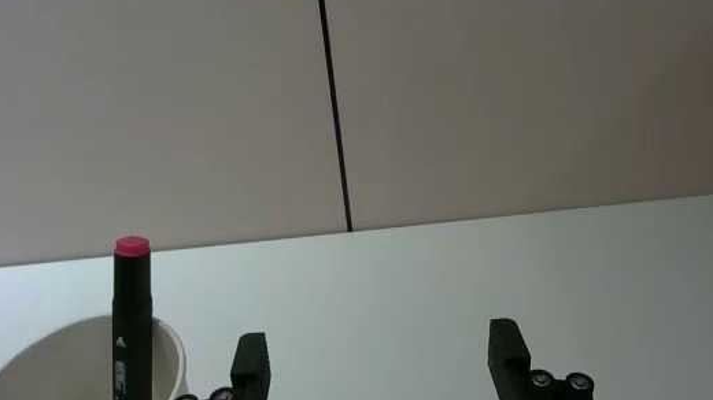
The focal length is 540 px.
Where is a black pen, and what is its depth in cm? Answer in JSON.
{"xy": [132, 300], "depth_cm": 22.7}
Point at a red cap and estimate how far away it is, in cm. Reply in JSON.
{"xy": [129, 245], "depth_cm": 22.1}
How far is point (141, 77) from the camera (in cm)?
39.3
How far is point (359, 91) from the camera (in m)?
0.409
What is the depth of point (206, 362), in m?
0.380
